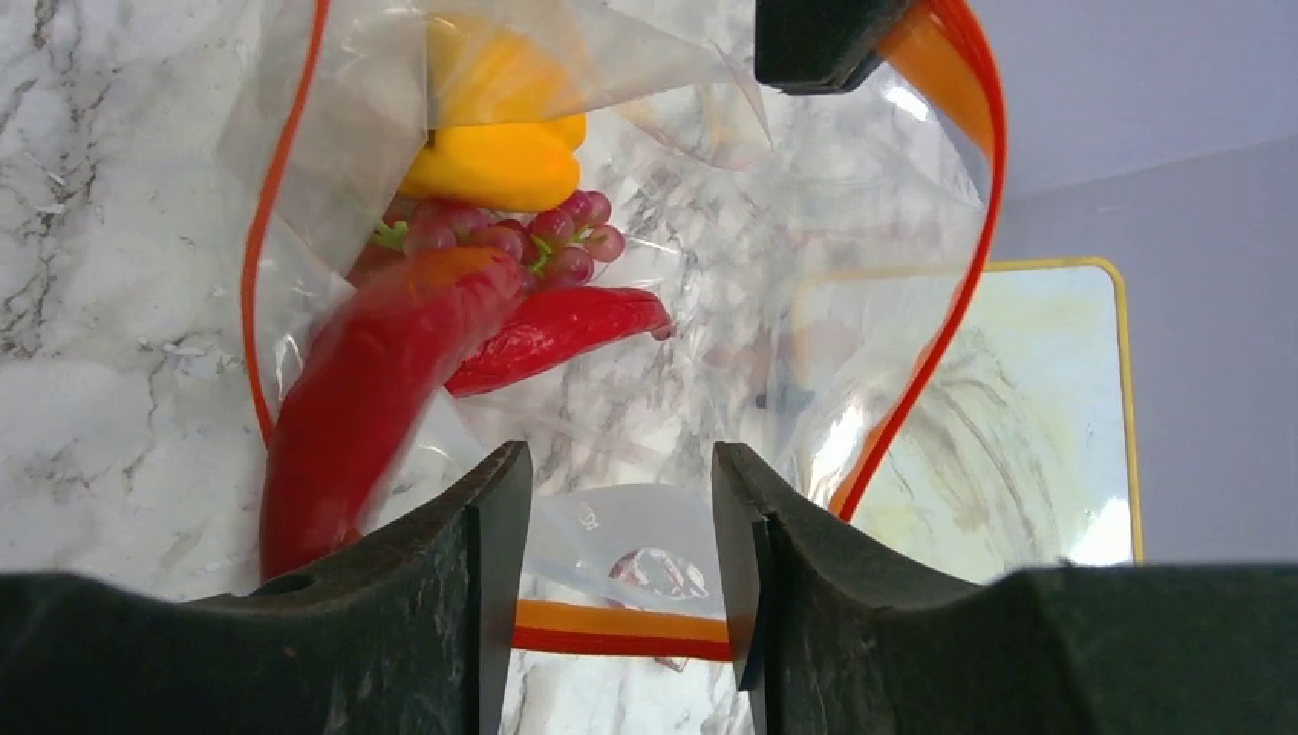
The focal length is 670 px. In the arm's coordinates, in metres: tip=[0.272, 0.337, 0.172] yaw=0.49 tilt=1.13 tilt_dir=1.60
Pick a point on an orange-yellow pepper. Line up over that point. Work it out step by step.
Orange-yellow pepper: at (493, 164)
Where the gripper would land: (358, 438)
Error right in the picture: about 0.023 m
Error up in the picture: about 0.100 m
Picture right, in the arm's axes = (cos(yaw), sin(yaw)) = (cos(0.49), sin(0.49)) = (0.882, 0.471)
Picture up, in the arm's axes = (-sin(yaw), cos(yaw)) = (-0.471, 0.882)
Move = error right * picture right + error up * picture up = 0.023 * (0.882, 0.471) + 0.100 * (-0.471, 0.882) = (-0.027, 0.099) m
Goal = tip + move = (0.272, 0.337) + (-0.027, 0.099) = (0.245, 0.436) m
Length of the move = sqrt((-0.027)^2 + 0.099^2) = 0.103 m
Lined up before the move (within 0.02 m)? 0.103 >= 0.02, so no
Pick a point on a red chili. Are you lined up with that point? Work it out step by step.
Red chili: at (570, 320)
Where the gripper would land: (358, 438)
Error right in the picture: about 0.043 m
Error up in the picture: about 0.042 m
Picture right, in the arm's axes = (cos(yaw), sin(yaw)) = (cos(0.49), sin(0.49)) = (0.882, 0.471)
Picture up, in the arm's axes = (-sin(yaw), cos(yaw)) = (-0.471, 0.882)
Move = error right * picture right + error up * picture up = 0.043 * (0.882, 0.471) + 0.042 * (-0.471, 0.882) = (0.018, 0.057) m
Goal = tip + move = (0.272, 0.337) + (0.018, 0.057) = (0.290, 0.394) m
Length of the move = sqrt(0.018^2 + 0.057^2) = 0.060 m
Lined up (within 0.02 m)? 0.060 >= 0.02, so no
